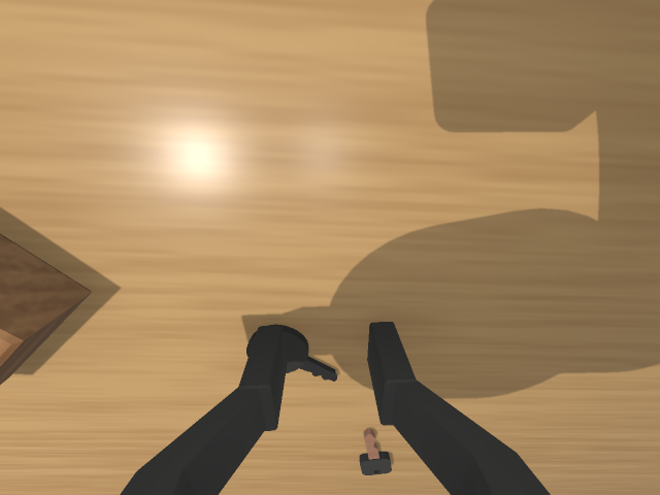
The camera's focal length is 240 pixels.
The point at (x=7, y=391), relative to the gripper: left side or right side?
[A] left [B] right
A
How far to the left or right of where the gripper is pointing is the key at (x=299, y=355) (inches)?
Left 0.5 in
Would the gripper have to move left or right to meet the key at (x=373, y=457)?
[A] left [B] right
B
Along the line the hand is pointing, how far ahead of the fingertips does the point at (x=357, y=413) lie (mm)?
6 mm
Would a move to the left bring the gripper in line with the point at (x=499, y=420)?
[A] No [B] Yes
A
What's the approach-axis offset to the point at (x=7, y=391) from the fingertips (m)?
0.007 m
